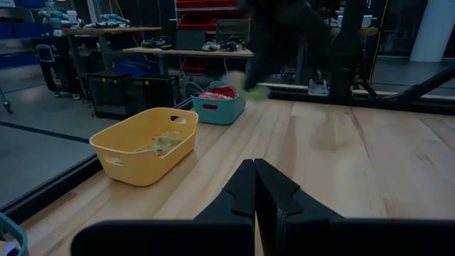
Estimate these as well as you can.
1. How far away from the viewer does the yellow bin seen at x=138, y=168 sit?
28.9 cm
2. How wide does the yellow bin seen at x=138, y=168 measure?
15.3 cm
